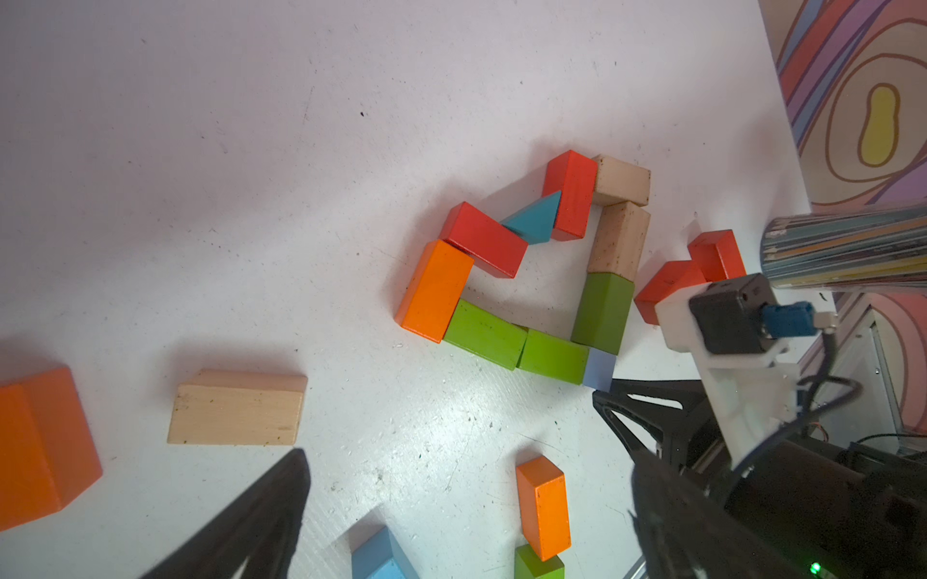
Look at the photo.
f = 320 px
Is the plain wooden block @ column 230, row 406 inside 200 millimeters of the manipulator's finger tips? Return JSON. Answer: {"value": true}
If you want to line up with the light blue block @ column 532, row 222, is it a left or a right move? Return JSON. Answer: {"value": "right"}
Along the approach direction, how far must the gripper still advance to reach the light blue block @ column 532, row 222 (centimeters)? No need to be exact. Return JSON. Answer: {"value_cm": 17}
